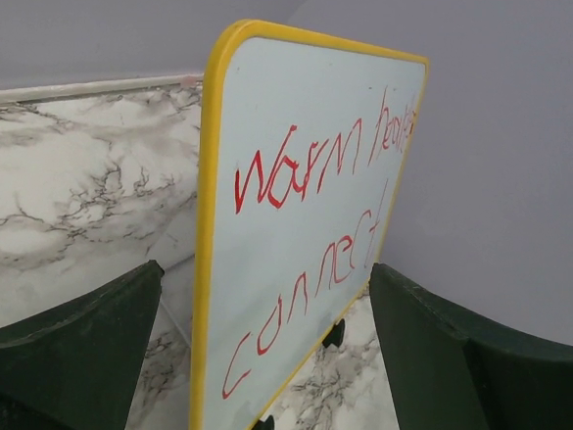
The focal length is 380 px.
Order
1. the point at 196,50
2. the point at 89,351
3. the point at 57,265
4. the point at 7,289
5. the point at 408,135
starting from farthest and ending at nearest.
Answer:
1. the point at 196,50
2. the point at 408,135
3. the point at 57,265
4. the point at 7,289
5. the point at 89,351

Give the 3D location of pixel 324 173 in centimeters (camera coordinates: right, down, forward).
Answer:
(2.6, -2.7, 25.9)

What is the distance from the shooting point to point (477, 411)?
0.07 m

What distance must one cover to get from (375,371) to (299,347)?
186mm

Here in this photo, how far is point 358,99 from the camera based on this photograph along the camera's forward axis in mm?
267

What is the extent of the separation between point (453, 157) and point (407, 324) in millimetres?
490

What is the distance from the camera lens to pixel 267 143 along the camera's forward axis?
184 mm

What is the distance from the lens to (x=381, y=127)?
1.108 feet

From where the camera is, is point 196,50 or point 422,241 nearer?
point 196,50

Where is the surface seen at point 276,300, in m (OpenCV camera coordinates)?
(-0.007, 0.057, 0.257)

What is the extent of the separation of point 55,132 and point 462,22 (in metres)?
0.48

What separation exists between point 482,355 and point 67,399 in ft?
0.28

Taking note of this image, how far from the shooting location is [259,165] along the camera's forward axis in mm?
183

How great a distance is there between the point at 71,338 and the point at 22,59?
31.9cm

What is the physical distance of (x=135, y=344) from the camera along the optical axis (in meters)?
0.12

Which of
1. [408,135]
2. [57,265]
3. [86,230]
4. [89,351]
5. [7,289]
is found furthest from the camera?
[408,135]

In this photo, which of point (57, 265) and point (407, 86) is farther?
point (407, 86)

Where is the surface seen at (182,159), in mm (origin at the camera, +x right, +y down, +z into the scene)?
(-112, -60, 412)

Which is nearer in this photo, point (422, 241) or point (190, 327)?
point (190, 327)

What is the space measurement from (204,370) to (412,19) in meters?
0.50

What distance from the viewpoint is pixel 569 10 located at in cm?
43.4

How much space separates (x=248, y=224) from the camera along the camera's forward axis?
0.19 metres

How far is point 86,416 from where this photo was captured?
0.09 meters
